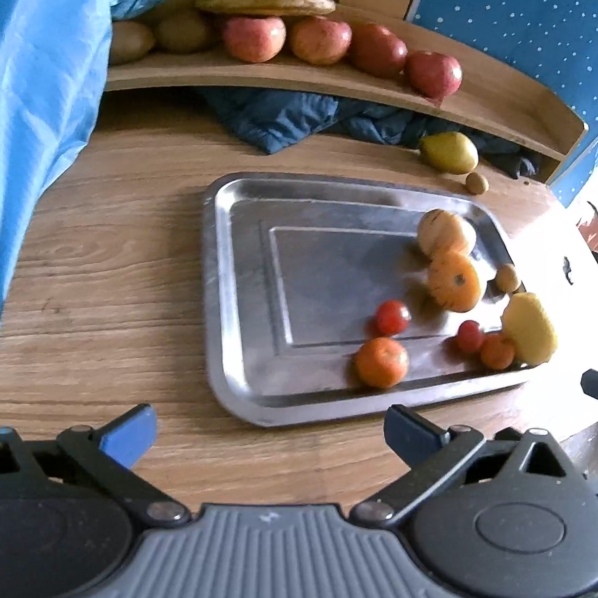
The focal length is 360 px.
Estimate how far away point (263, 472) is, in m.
0.192
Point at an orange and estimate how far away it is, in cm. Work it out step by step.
Pixel: (380, 360)
Edge pixels: (381, 337), (381, 388)
Size in pixels = 388 - 337 = 51 px
Actual size: about 3.2 cm
Depth = focal length * actual size / size in pixels = 360 * 3.2 / 51 = 22.6 cm
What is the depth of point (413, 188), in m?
0.311
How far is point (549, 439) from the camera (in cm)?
7.4
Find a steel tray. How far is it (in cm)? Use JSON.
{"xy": [303, 255], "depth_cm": 26.8}
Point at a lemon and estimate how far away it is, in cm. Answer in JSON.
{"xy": [527, 324], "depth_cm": 22.4}
